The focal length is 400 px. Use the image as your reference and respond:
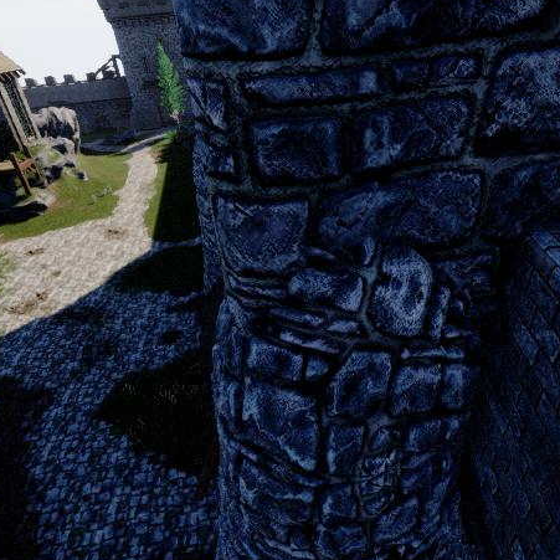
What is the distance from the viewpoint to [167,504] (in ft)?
38.6

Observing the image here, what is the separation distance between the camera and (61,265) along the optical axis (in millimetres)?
26100

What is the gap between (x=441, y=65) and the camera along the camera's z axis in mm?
2280

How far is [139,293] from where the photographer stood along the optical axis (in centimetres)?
2297

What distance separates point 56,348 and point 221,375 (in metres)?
18.3

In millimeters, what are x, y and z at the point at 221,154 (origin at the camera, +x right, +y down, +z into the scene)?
(-338, -708, 2408)

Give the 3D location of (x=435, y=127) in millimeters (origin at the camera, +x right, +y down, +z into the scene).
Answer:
(905, -870, 2433)

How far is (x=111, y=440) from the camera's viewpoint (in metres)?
14.0

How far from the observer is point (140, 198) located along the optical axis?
36858 mm

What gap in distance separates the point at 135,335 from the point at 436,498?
715 inches

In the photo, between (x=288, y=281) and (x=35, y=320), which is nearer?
(x=288, y=281)

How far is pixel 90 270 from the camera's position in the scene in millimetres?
25310

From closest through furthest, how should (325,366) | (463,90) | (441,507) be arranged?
(463,90) → (325,366) → (441,507)

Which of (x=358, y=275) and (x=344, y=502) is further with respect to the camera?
(x=344, y=502)

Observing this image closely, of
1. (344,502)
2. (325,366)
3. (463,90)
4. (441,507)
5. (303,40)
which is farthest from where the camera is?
(441,507)

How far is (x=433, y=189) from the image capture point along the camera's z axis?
8.61 ft

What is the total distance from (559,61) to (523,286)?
135 cm

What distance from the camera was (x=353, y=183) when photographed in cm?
251

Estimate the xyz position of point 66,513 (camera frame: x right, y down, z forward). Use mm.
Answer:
(-6685, 7333, 11678)

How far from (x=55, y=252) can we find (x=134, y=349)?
44.6ft

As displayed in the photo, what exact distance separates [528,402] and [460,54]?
2.21m

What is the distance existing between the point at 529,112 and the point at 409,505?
3164mm

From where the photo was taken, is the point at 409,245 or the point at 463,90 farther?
the point at 409,245
